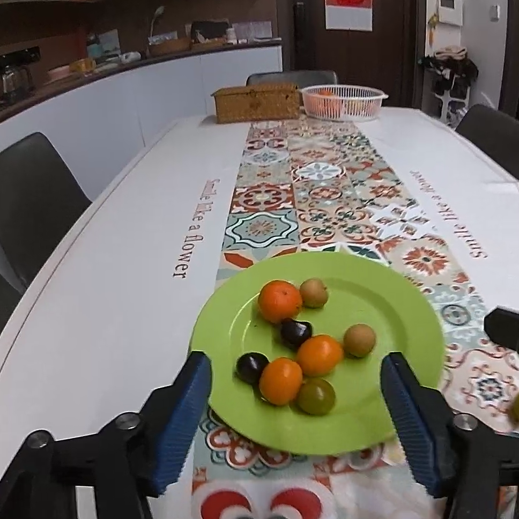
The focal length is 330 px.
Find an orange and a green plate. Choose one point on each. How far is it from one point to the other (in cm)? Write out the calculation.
Orange: pixel (280, 382), depth ≈ 22.3 cm
Green plate: pixel (366, 292), depth ≈ 32.4 cm
Gap in the image plane ≈ 10.0 cm
Depth gap = 32.4 - 22.3 = 10.1 cm
Distance = sqrt(gap in the image plane^2 + depth gap^2) = sqrt(10.0^2 + 10.1^2) = 14.2 cm
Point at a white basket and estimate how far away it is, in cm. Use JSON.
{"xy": [336, 103], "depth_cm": 83.3}
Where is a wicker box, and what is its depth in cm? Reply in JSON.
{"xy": [265, 101], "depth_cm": 86.8}
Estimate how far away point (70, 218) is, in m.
0.877
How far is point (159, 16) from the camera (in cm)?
148.4
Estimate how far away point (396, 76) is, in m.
2.022
